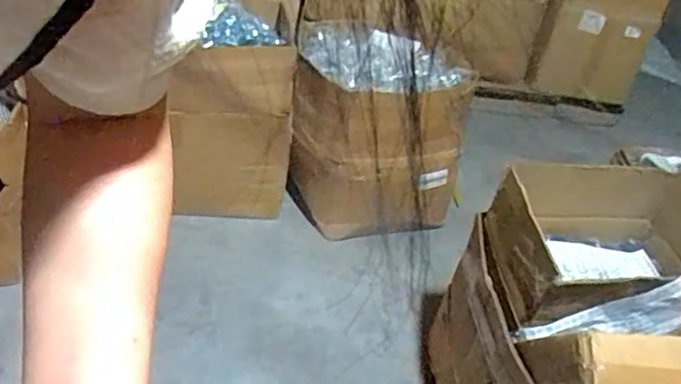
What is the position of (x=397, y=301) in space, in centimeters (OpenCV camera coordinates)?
(12.7, 24.5, 139.7)

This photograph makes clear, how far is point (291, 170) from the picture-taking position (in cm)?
150.4

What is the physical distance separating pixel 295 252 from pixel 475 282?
55.7 cm

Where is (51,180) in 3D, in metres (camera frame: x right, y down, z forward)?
(-0.152, -0.006, 0.328)

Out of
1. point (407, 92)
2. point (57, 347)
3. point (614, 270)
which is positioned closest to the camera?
point (57, 347)

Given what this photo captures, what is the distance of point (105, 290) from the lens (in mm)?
296

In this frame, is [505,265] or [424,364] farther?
[424,364]

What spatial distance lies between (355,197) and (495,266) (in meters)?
0.494

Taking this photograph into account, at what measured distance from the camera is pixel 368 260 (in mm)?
1485

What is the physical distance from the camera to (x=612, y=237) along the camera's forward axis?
47.68 inches

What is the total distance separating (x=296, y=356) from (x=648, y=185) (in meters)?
0.749

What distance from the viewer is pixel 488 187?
6.679 feet

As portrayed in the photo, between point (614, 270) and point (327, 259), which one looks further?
point (327, 259)

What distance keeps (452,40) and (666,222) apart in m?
0.689

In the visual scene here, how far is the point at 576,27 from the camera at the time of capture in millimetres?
2079

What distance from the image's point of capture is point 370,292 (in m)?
1.413

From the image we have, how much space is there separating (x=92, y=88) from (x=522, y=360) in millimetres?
696

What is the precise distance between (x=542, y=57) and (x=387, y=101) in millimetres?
928

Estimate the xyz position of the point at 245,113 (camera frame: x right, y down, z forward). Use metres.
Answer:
(-0.205, -0.169, 1.348)

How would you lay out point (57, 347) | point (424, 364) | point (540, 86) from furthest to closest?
point (540, 86) → point (424, 364) → point (57, 347)

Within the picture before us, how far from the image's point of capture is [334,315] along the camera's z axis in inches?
52.75

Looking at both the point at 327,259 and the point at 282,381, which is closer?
the point at 282,381

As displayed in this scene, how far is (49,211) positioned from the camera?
0.319 meters
